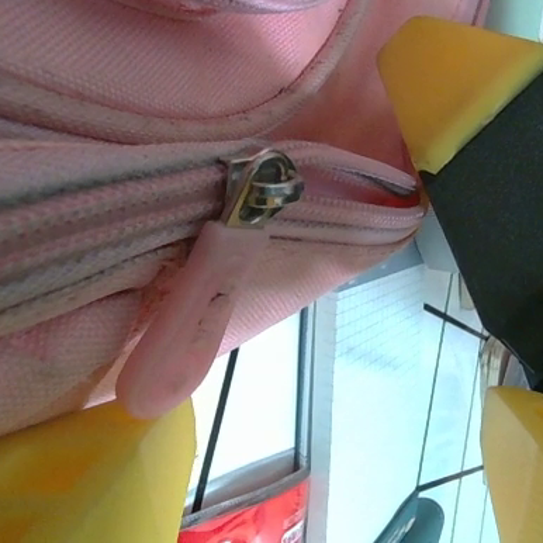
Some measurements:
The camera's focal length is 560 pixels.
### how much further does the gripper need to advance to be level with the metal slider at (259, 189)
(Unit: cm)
About 0.8 cm.

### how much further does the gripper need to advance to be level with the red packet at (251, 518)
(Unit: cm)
About 3.7 cm.

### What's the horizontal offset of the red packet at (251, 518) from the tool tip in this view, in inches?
Left by 1.0 in.

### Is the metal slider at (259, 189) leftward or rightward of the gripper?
Left.

